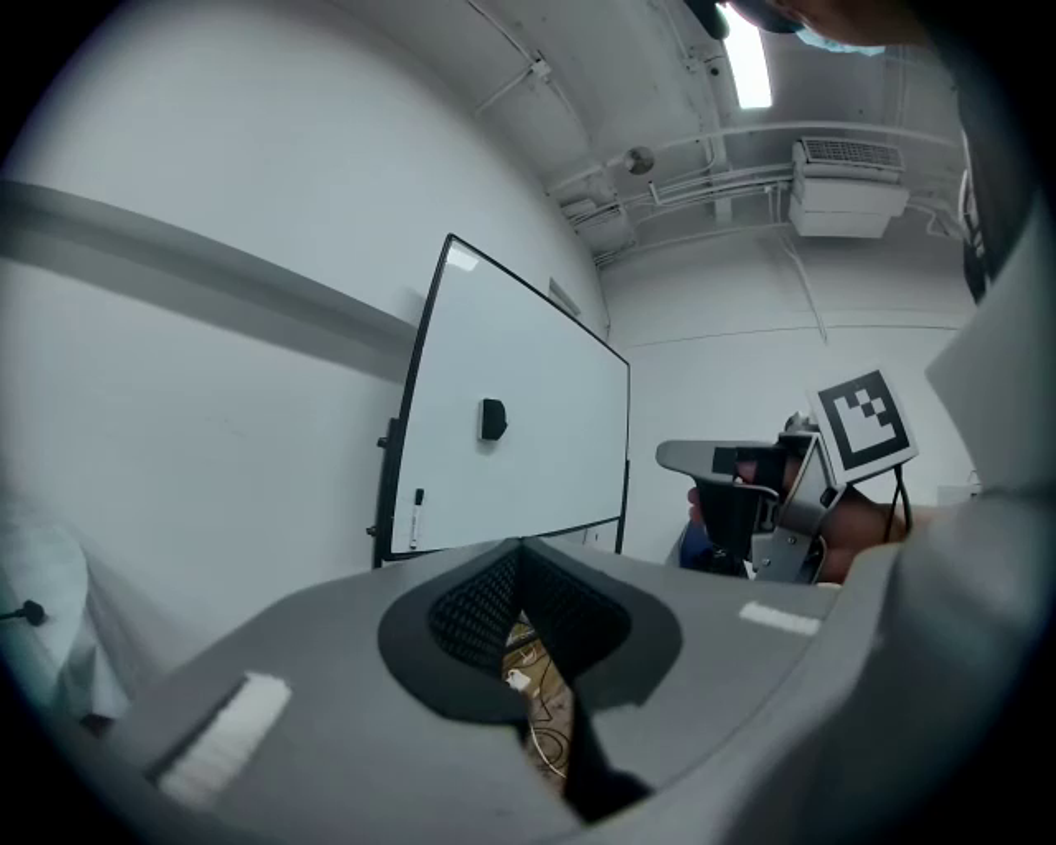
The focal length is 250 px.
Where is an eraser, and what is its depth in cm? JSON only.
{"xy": [492, 421], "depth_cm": 66.5}
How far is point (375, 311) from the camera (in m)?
0.630
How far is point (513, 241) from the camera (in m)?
1.182
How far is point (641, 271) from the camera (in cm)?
210.2
